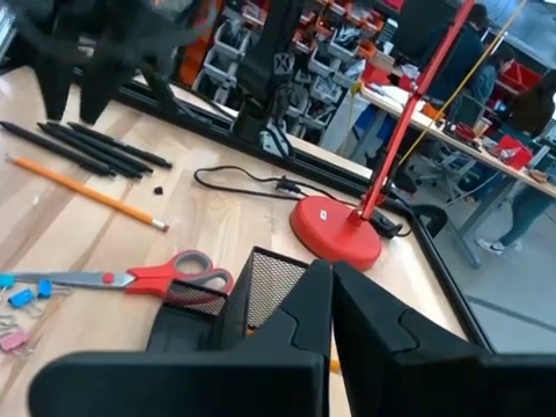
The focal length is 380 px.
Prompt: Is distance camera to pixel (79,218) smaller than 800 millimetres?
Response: yes

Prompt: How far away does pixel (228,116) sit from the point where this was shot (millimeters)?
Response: 733 millimetres

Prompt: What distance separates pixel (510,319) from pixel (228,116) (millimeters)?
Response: 2447 millimetres

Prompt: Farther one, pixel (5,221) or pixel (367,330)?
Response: pixel (5,221)

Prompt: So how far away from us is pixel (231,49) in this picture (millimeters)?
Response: 2134 millimetres

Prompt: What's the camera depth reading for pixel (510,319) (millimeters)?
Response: 2346 millimetres

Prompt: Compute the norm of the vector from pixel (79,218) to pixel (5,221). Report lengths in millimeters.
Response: 62 millimetres

